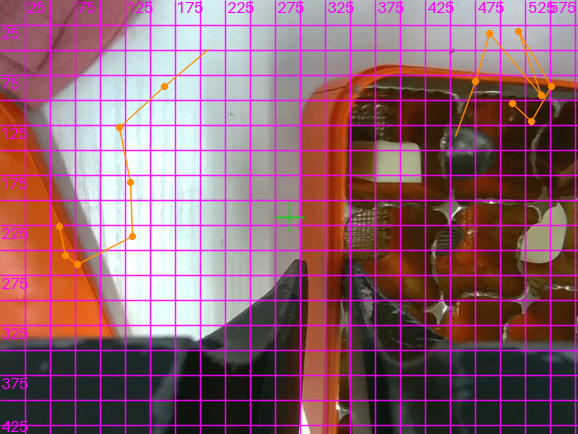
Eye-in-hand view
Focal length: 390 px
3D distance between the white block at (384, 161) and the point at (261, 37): 7.4 cm
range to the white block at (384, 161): 14.8 cm
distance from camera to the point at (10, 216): 16.7 cm
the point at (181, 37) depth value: 16.1 cm
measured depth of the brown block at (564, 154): 16.4 cm
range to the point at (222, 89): 16.8 cm
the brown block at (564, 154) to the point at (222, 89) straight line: 15.4 cm
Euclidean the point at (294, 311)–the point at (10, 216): 13.4 cm
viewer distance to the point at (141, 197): 17.5 cm
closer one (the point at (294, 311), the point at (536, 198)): the point at (294, 311)
